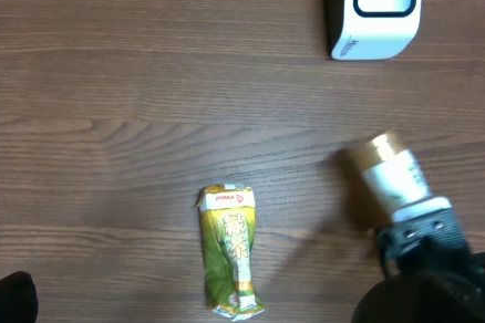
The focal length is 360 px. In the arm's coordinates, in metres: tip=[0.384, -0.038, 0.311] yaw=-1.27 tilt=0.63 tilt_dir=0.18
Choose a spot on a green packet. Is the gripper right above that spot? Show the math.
Green packet: at (228, 208)
Going straight down, the gripper lands at: (192, 242)
Error right in the image ≈ 0.036 m
Error up in the image ≈ 0.037 m
Image right, in the arm's axes = (cos(yaw), sin(yaw)) = (cos(-1.27), sin(-1.27)) = (0.296, -0.955)
Image up, in the arm's axes = (-sin(yaw), cos(yaw)) = (0.955, 0.296)
Move = error right · image right + error up · image up = 0.036 · (0.296, -0.955) + 0.037 · (0.955, 0.296) = (0.046, -0.023) m
Goal = tip + move = (0.384, -0.038) + (0.046, -0.023) = (0.430, -0.061) m
Length of the move = √(0.046² + (-0.023)²) = 0.051 m
Lined up (within 0.02 m)? 0.051 ≥ 0.02, so no
